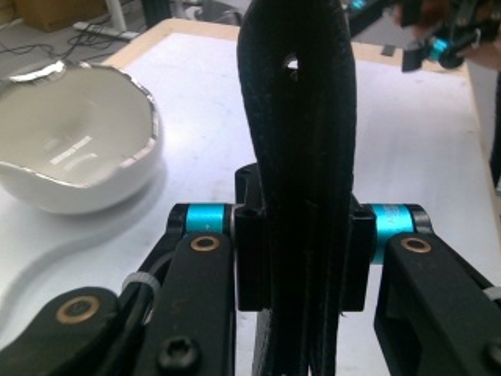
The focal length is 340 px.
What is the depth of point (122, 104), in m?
0.315
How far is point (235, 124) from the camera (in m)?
0.422
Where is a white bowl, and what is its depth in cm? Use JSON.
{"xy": [69, 119], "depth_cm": 31.6}
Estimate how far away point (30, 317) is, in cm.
25.1
